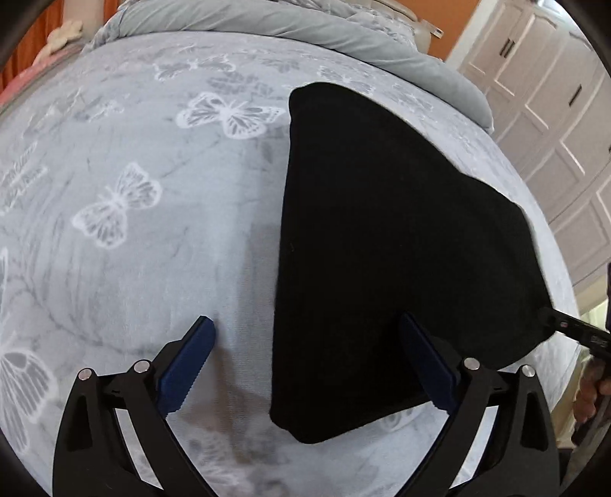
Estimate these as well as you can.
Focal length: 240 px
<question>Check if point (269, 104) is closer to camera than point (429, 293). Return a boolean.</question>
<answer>false</answer>
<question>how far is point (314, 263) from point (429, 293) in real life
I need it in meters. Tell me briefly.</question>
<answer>Close to 0.071 metres.</answer>
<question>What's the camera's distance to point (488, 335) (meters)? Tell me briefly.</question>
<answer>Somewhere near 0.119 metres.</answer>
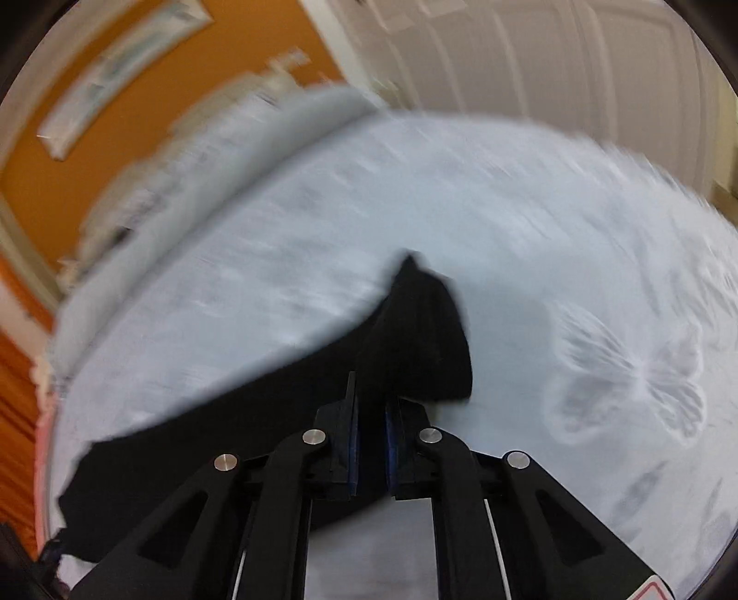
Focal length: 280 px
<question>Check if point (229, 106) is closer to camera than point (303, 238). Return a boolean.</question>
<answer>false</answer>
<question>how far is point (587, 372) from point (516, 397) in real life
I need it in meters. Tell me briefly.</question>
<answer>Close to 0.049 metres.</answer>
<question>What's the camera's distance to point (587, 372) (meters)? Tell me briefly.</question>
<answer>Somewhere near 0.133 metres.</answer>
